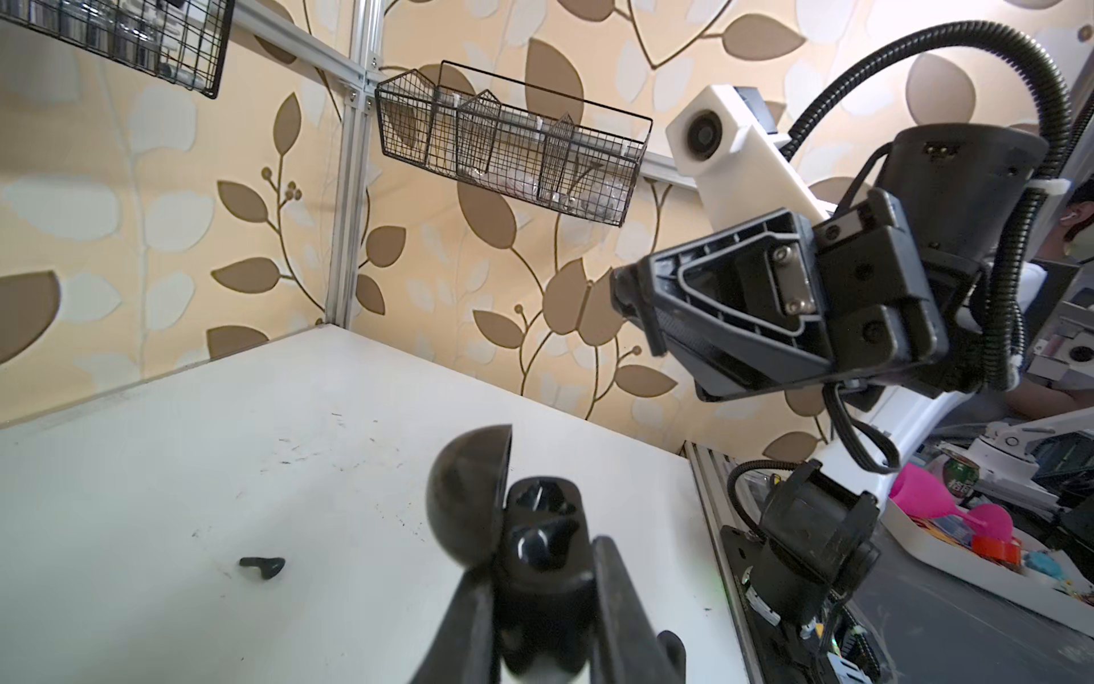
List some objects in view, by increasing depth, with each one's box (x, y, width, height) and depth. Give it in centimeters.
- black wire basket: [375, 62, 277, 164]; 58.7 cm
- pink plastic toy: [889, 464, 124, 78]; 63.7 cm
- green can: [942, 454, 37, 47]; 68.1 cm

